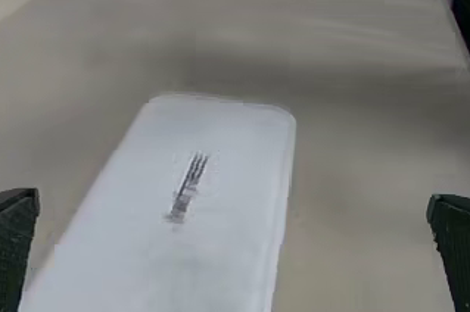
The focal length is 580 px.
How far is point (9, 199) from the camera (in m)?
0.09
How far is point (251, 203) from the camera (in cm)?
24.8
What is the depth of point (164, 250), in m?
0.22
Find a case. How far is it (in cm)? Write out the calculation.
Position in the image: (159, 262)
Edge pixels: (57, 245), (276, 281)
Span in the image = √((276 - 57)² + (281 - 245)²) = 222 px
Physical span ≈ 8.5 cm
Depth = focal length × physical span / span in the image = 580 × 8.5 / 222 = 22.2 cm
